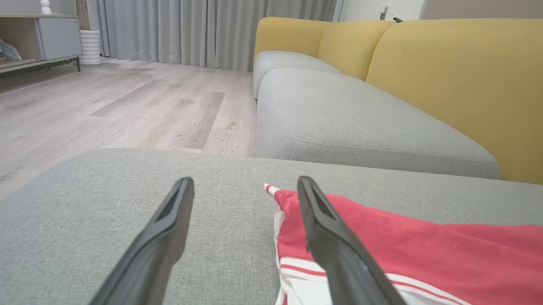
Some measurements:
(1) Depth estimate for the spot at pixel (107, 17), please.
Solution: 3.06 m
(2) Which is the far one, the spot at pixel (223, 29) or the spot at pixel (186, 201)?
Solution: The spot at pixel (223, 29)
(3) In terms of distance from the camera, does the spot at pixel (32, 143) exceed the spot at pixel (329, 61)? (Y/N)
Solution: N
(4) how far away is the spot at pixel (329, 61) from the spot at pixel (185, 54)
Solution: 2.02 m
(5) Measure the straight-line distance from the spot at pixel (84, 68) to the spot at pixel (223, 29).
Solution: 1.67 m
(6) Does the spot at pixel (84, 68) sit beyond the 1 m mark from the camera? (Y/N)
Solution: Y
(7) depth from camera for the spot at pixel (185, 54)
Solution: 3.35 m
